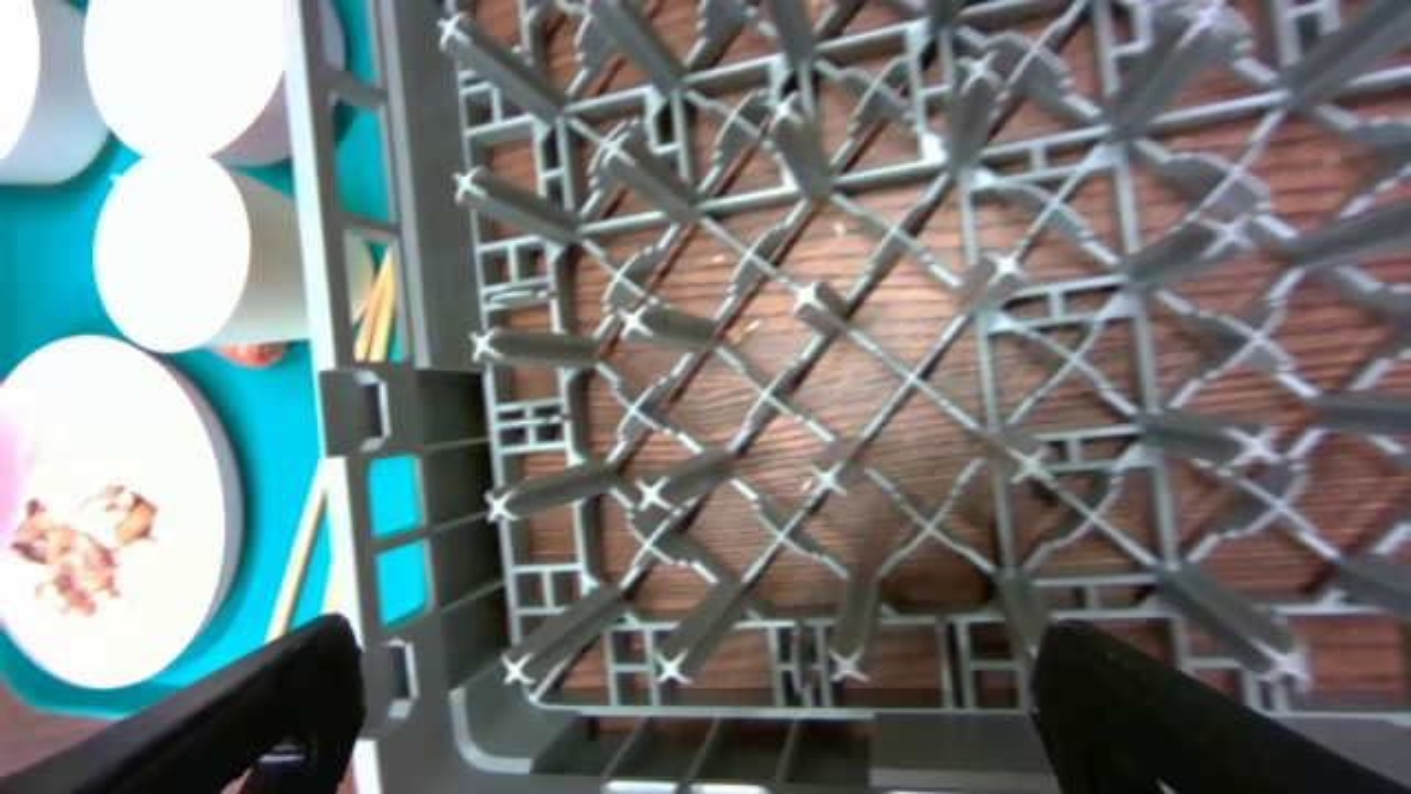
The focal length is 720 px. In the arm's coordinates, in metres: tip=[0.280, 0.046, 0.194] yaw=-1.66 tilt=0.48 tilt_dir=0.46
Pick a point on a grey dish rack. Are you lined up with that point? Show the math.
Grey dish rack: at (481, 726)
Where the gripper would land: (832, 468)
Gap right in the picture ≈ -0.136 m
Gap up in the picture ≈ -0.107 m
Picture right, in the arm's axes = (cos(yaw), sin(yaw)) = (cos(-1.66), sin(-1.66)) = (-0.089, -0.996)
Picture up, in the arm's axes = (-sin(yaw), cos(yaw)) = (0.996, -0.089)
Move = gap right · picture right + gap up · picture up = -0.136 · (-0.089, -0.996) + (-0.107) · (0.996, -0.089) = (-0.094, 0.145) m
Target = tip + move = (0.280, 0.046) + (-0.094, 0.145) = (0.186, 0.191) m
Distance to move = √((-0.094)² + 0.145²) = 0.173 m
Lined up (within 0.02 m)? 0.173 ≥ 0.02, so no
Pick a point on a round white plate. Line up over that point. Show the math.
Round white plate: at (111, 420)
Where the gripper would land: (832, 468)
Gap right in the picture ≈ -0.389 m
Gap up in the picture ≈ 0.011 m
Picture right, in the arm's axes = (cos(yaw), sin(yaw)) = (cos(-1.66), sin(-1.66)) = (-0.089, -0.996)
Picture up, in the arm's axes = (-sin(yaw), cos(yaw)) = (0.996, -0.089)
Move = gap right · picture right + gap up · picture up = -0.389 · (-0.089, -0.996) + 0.011 · (0.996, -0.089) = (0.046, 0.386) m
Target = tip + move = (0.280, 0.046) + (0.046, 0.386) = (0.326, 0.432) m
Distance to move = √(0.046² + 0.386²) = 0.389 m
Lined up before the move (within 0.02 m)? 0.389 ≥ 0.02, so no
